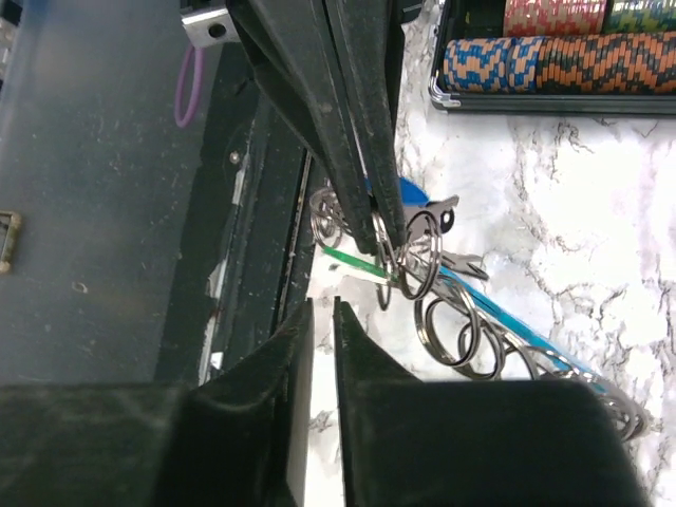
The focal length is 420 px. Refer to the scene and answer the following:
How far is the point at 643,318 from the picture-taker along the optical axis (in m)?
0.289

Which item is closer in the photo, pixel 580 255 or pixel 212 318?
pixel 580 255

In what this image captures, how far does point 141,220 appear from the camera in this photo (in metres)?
0.464

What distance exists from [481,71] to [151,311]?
387 millimetres

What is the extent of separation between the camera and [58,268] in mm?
498

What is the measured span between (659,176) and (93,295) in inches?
21.79

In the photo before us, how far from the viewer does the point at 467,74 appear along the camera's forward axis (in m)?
0.319

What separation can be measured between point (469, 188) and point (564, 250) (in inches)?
3.46

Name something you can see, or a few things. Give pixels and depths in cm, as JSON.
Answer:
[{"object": "chips", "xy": [549, 63], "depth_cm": 29.5}]

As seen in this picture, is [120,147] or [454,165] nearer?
[454,165]

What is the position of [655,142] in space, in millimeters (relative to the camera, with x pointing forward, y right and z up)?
(304, 233, 84)

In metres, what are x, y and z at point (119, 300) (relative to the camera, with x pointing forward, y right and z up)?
(0.456, -0.244, -0.049)

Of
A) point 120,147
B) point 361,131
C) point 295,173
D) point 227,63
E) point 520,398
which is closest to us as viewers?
point 520,398

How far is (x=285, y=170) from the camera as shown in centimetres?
41.0

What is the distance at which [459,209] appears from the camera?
1.134 feet

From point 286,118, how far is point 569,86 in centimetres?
26.1

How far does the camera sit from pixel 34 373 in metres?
0.484

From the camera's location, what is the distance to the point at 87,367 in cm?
45.7
